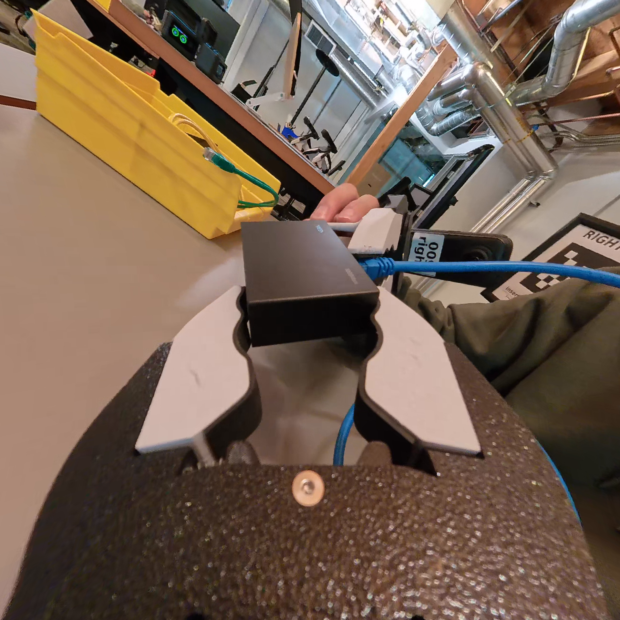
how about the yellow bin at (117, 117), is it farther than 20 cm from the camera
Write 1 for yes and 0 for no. 1
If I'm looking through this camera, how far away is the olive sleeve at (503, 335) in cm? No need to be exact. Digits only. 37
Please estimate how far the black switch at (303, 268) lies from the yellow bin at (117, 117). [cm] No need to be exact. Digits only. 38
